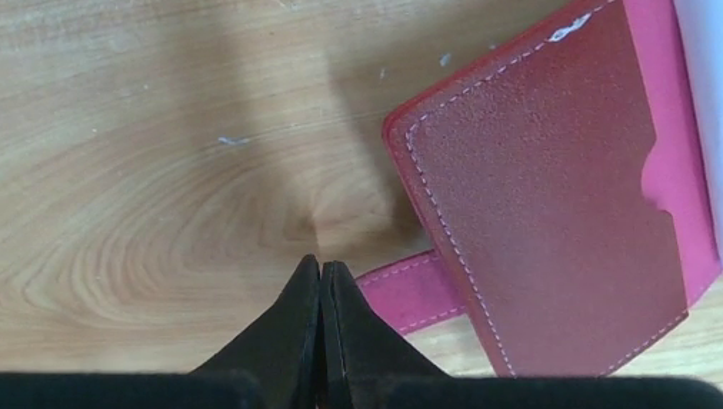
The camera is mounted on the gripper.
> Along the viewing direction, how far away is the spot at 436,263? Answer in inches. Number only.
6.2
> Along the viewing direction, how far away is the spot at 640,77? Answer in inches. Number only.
5.6
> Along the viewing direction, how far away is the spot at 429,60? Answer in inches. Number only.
5.6
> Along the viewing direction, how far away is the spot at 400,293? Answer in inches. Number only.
6.3
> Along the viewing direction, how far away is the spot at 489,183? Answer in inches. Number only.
5.4
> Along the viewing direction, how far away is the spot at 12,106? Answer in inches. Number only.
5.1
